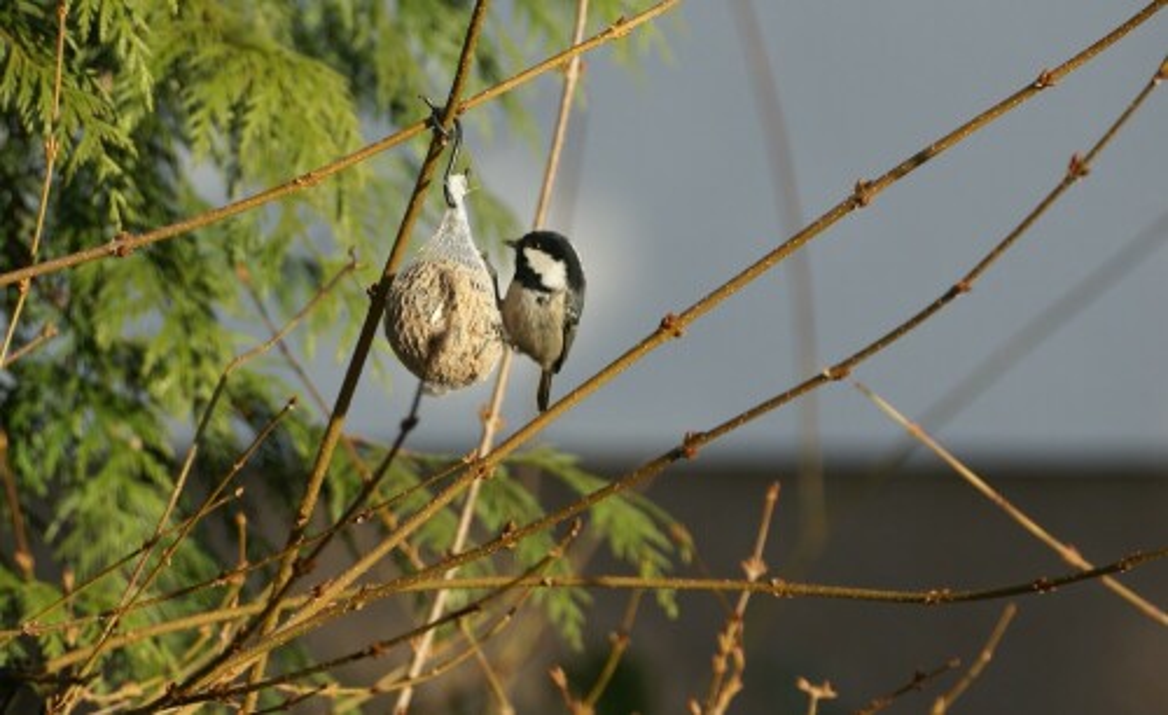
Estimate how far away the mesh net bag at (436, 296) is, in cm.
955.6
